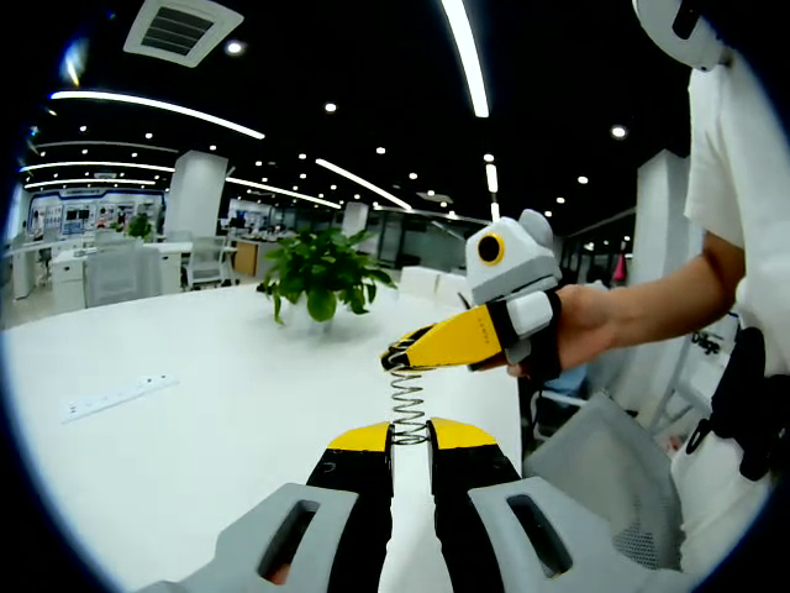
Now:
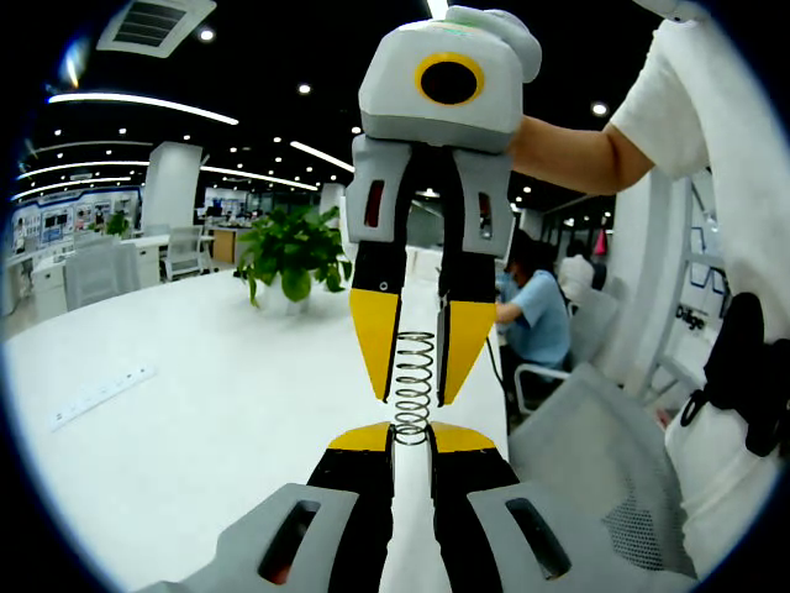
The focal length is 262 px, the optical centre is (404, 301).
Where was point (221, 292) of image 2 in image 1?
[244, 306]
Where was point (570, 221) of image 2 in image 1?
[590, 246]
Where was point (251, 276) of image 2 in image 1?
[276, 293]
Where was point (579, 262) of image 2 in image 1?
[598, 287]
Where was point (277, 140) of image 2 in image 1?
[302, 156]
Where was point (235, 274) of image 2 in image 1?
[258, 289]
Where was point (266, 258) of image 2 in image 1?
[292, 278]
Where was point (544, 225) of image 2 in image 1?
[565, 250]
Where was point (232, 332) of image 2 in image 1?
[255, 347]
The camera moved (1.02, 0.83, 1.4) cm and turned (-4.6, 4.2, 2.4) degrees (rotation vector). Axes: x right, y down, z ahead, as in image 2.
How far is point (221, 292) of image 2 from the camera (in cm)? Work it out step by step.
Same point in image 1: (244, 306)
Lens distortion: too large to triangulate
Depth ≈ 74.2 cm
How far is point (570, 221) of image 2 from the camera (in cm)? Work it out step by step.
Same point in image 1: (590, 246)
Lens distortion: too large to triangulate
Depth ≈ 451.6 cm
